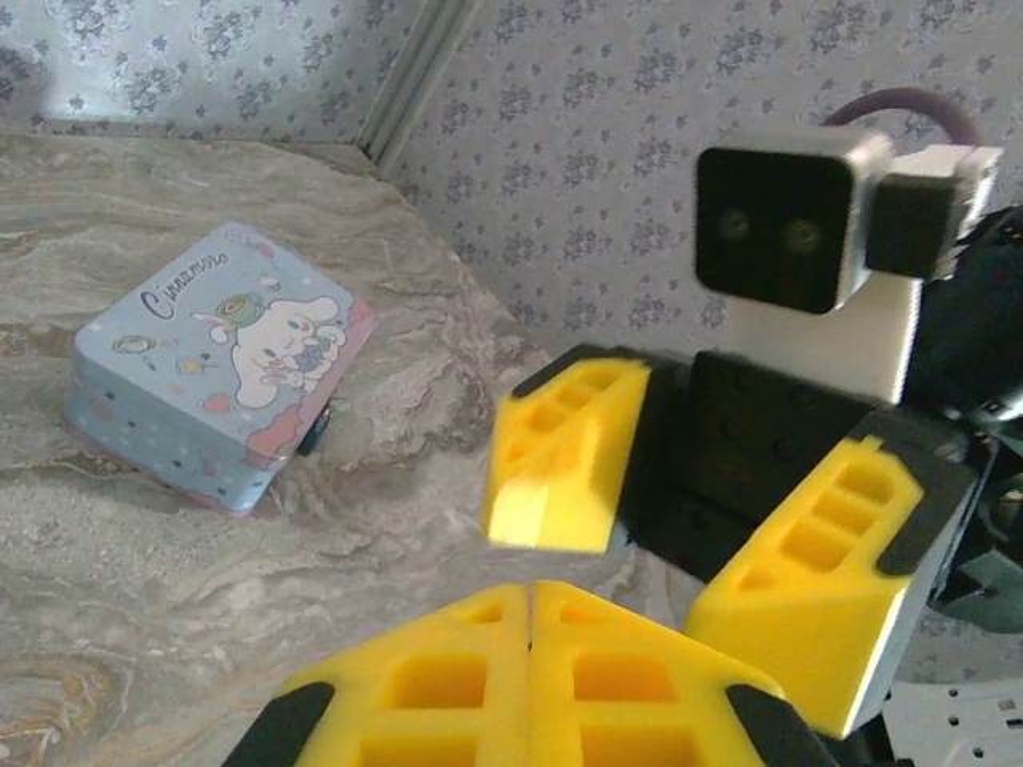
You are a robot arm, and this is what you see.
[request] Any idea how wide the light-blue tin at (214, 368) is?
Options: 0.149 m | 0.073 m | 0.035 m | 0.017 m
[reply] 0.149 m
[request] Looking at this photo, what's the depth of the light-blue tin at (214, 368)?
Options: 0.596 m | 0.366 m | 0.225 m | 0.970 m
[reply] 0.366 m
